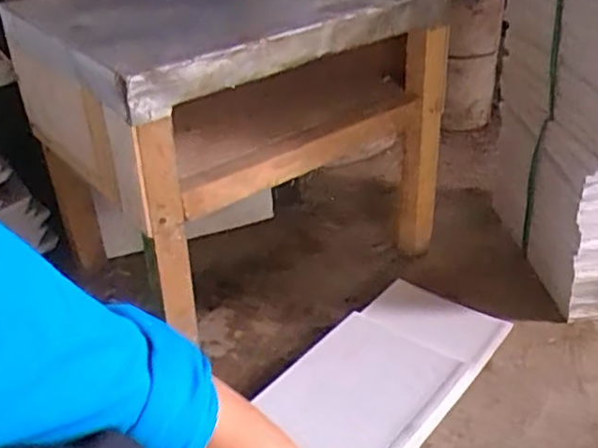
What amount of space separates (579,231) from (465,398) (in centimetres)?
22.7

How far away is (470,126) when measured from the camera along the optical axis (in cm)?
129.4

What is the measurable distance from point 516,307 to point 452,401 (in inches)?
8.16

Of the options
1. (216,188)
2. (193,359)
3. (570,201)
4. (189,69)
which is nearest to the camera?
(193,359)

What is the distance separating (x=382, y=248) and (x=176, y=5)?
0.460 m

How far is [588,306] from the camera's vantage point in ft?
2.717

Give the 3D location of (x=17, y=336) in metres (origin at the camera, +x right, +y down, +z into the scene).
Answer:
(-0.105, 0.042, 0.259)

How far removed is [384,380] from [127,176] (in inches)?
14.51

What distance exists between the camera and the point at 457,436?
2.304 feet

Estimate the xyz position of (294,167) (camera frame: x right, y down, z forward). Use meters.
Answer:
(-0.005, -0.062, 0.734)

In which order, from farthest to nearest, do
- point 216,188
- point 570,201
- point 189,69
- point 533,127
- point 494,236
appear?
point 494,236 > point 533,127 > point 570,201 > point 216,188 > point 189,69

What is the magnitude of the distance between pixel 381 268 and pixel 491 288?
0.173m

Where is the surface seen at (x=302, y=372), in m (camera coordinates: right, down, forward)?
(0.005, 0.178, 0.816)

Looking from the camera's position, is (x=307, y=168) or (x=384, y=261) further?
(x=384, y=261)

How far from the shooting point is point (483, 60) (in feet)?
4.088

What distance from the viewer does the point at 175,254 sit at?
71.1 cm

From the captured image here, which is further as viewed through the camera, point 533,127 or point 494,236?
point 494,236

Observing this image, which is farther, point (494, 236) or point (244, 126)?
point (494, 236)

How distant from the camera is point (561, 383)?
0.755 m

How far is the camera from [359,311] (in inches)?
33.08

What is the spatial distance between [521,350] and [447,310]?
0.335 feet

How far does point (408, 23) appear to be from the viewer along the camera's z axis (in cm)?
78.6

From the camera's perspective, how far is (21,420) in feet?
0.867
